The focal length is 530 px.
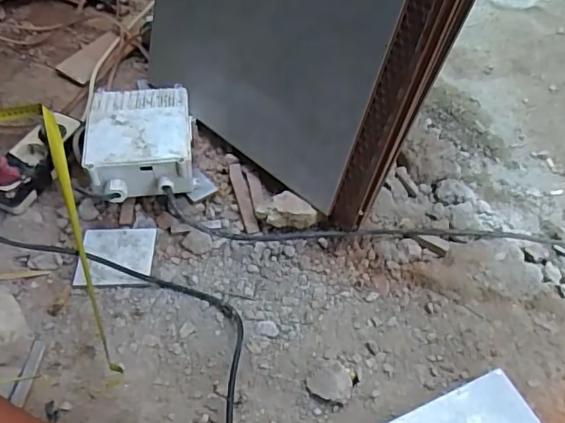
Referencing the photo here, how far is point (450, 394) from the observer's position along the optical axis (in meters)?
0.550

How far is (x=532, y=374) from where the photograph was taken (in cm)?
59.0

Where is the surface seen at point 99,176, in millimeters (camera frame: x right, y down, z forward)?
(-228, -43, 666)

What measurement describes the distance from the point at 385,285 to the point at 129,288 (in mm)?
313

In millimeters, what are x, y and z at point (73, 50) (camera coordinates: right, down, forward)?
(-368, -283, 941)

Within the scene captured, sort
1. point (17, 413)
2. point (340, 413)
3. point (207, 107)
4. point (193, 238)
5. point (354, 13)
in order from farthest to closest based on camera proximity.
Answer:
point (207, 107) > point (193, 238) > point (354, 13) > point (340, 413) > point (17, 413)

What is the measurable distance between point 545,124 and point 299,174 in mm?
603

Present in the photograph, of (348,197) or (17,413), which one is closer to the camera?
(17,413)

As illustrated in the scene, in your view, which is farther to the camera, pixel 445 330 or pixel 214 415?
pixel 445 330

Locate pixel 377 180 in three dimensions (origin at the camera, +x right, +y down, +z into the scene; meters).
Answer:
(0.112, -0.036, 0.628)

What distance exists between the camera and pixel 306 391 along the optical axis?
572 millimetres

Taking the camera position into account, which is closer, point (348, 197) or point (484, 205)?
point (348, 197)

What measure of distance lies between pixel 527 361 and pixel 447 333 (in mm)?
91

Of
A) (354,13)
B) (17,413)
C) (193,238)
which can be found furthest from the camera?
(193,238)

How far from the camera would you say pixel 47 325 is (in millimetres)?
620

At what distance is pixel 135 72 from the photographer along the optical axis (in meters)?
0.903

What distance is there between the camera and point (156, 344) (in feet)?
1.991

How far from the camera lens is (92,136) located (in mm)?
692

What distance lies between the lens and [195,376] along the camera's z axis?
1.911 ft

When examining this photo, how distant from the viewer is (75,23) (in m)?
0.984

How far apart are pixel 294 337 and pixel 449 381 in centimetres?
17.6

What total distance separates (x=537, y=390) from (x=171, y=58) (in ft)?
2.298

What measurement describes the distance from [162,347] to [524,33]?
1146mm
